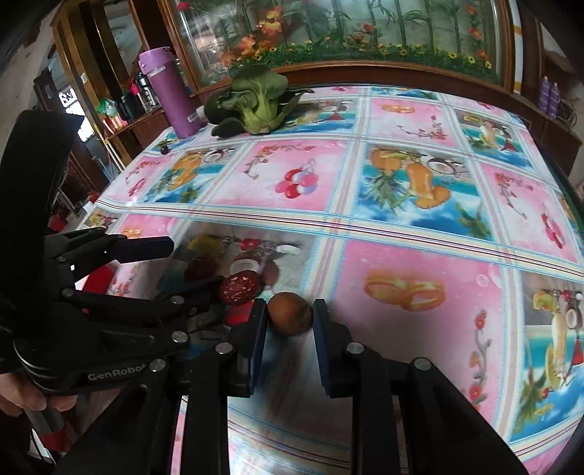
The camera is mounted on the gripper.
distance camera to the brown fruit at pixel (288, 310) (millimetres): 113
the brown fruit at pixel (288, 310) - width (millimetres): 22
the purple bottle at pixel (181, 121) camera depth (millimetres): 372
